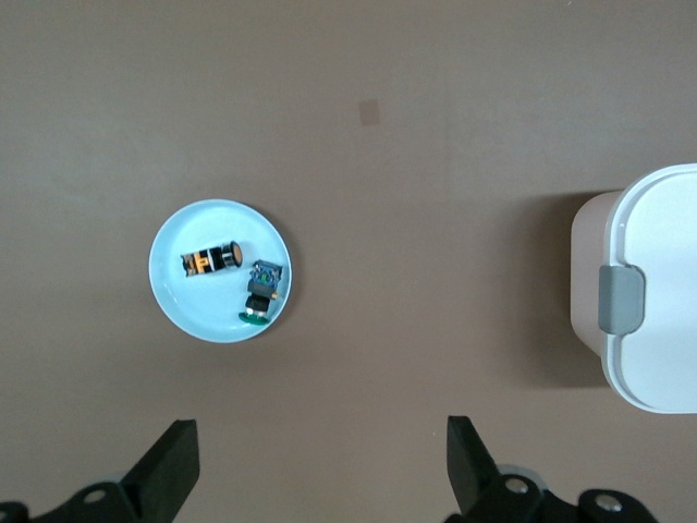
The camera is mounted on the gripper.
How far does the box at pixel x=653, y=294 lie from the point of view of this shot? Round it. 15 inches
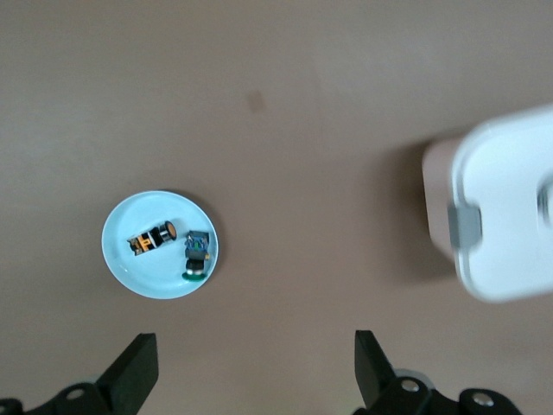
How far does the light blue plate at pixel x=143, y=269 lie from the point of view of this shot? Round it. 22 inches
